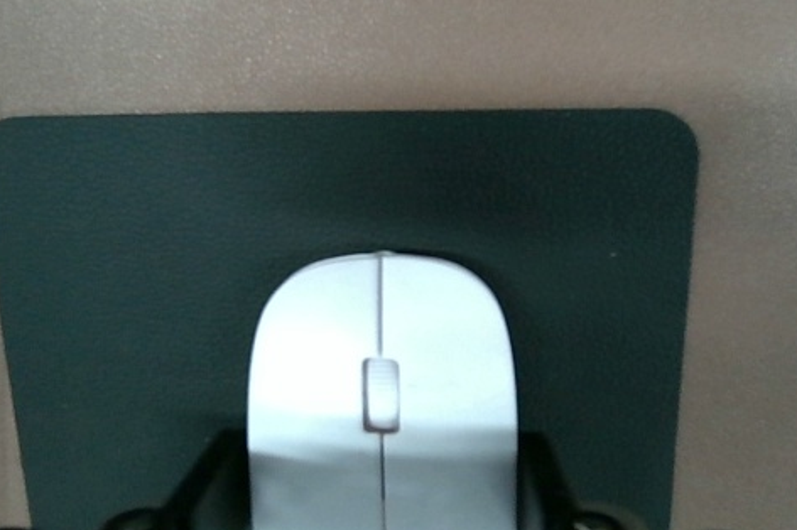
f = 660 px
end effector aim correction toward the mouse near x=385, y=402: 3 millimetres to the right / 30 millimetres up
